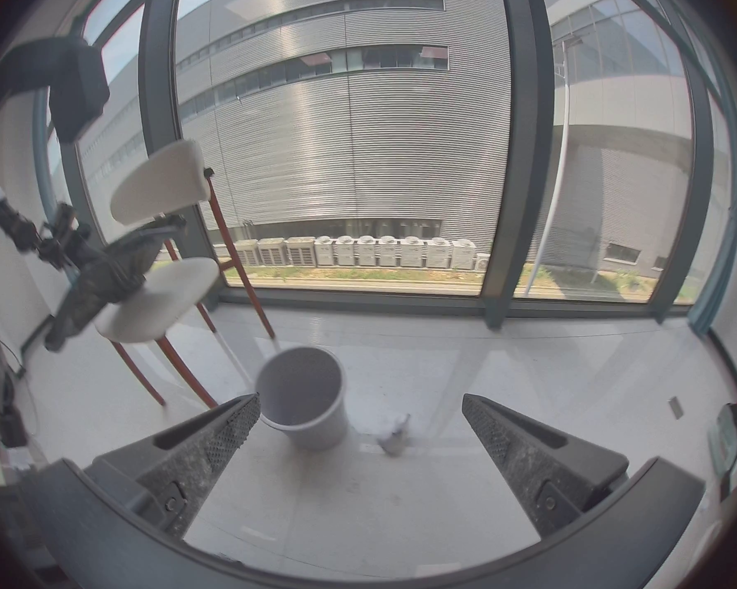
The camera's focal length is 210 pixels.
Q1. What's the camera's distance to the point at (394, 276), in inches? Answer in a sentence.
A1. The z-distance from the camera to the point at (394, 276) is 38.1 inches.

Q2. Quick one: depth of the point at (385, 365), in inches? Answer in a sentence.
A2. Measured from the camera, the point at (385, 365) is 30.3 inches away.

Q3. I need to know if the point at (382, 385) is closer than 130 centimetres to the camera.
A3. Yes

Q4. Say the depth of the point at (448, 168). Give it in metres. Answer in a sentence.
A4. Looking through the camera, the point at (448, 168) is about 0.697 metres away.

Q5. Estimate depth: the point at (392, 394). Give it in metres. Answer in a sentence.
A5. The camera is separated from the point at (392, 394) by 0.675 metres.

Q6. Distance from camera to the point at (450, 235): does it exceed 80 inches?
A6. No

